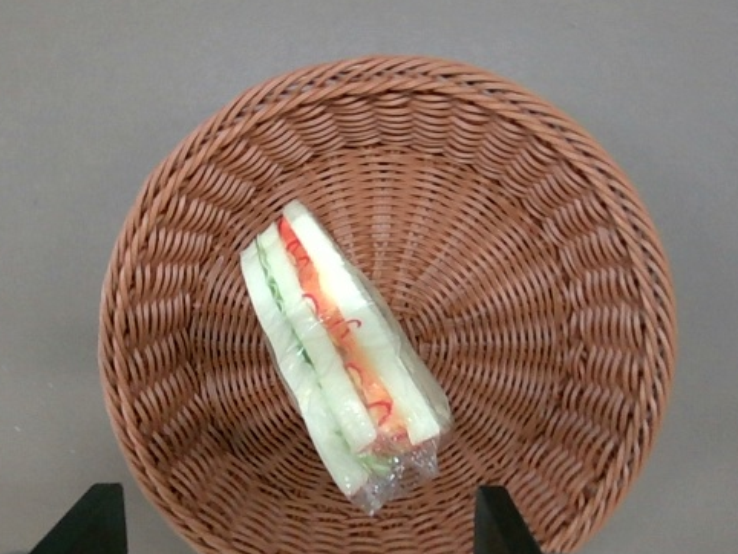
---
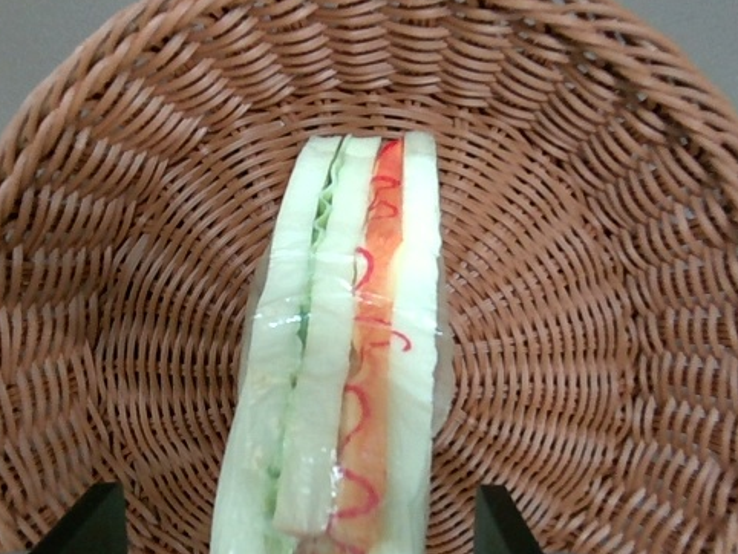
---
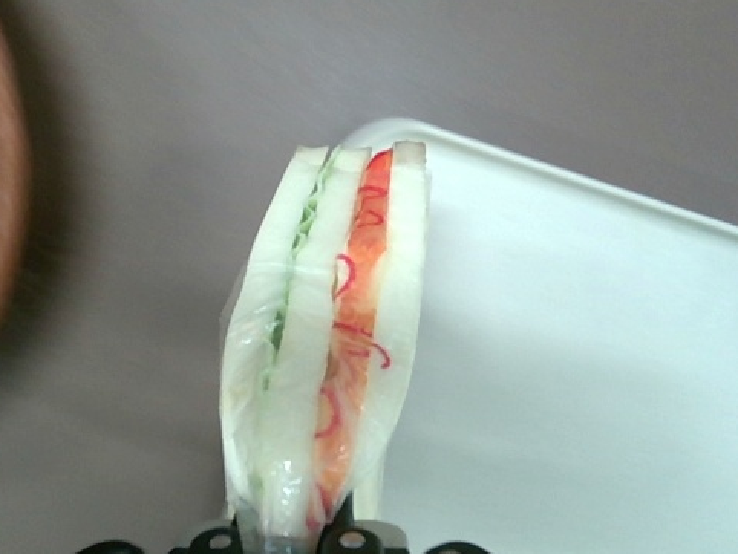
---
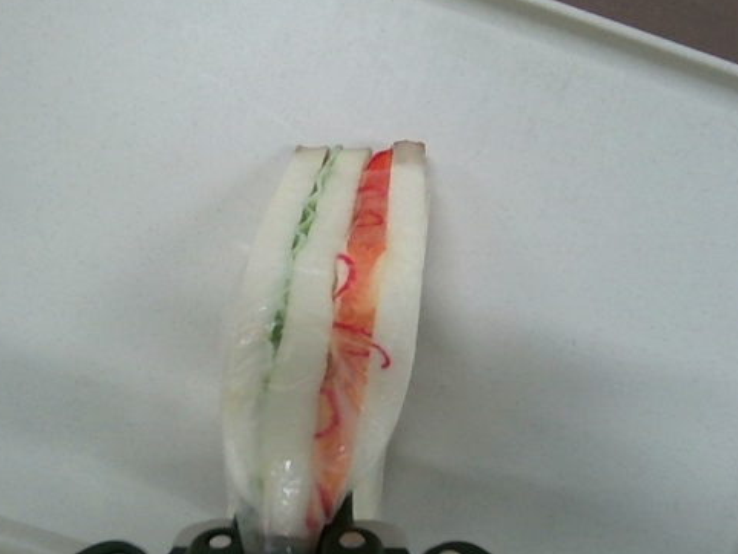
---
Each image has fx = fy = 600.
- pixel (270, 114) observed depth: 214 mm
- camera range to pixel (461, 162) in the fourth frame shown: 216 mm
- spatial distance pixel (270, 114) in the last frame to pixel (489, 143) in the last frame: 79 mm
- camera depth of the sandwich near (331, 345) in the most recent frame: 145 mm
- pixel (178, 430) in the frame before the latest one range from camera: 301 mm
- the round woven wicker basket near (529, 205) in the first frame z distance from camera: 332 mm
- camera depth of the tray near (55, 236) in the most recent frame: 219 mm
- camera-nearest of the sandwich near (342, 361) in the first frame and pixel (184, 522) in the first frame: the sandwich near (342, 361) in the first frame
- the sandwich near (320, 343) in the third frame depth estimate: 139 mm
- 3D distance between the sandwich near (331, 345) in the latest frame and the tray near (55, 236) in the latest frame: 135 mm
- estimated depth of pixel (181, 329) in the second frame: 235 mm
